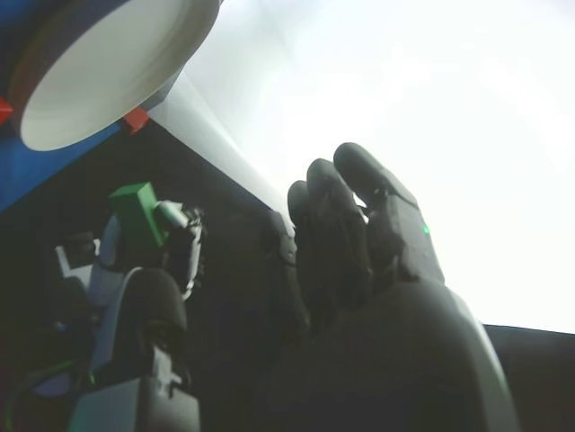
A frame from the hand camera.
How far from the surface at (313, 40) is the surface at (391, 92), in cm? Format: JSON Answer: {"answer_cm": 12}
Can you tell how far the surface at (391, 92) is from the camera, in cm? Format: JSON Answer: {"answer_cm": 40}
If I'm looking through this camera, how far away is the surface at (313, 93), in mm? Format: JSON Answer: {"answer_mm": 433}
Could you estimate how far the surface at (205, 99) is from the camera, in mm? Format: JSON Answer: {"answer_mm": 495}
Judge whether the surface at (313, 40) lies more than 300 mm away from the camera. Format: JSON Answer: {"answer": true}
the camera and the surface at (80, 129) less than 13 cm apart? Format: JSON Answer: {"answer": false}
